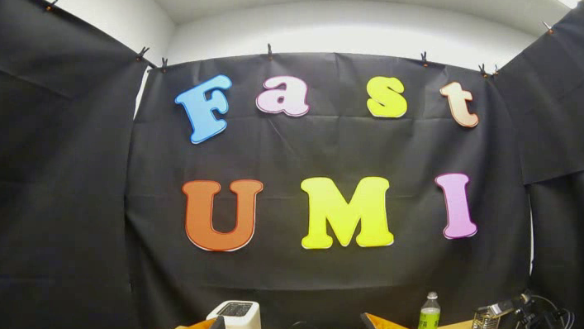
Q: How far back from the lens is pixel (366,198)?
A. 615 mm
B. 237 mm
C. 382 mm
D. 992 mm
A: D.
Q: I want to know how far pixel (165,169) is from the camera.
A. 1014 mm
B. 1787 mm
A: A.
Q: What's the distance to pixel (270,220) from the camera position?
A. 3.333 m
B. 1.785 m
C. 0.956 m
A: C.
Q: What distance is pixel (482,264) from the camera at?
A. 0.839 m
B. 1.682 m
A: A.
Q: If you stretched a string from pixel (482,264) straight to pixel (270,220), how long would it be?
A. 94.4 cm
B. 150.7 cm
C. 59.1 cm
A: A.
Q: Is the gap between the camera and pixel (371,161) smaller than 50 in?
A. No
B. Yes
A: B.
